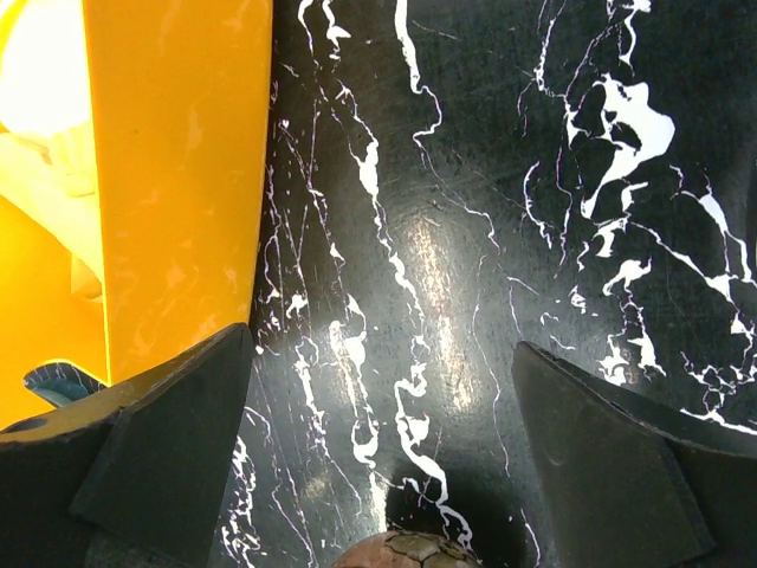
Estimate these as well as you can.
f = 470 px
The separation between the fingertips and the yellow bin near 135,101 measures thirteen centimetres.
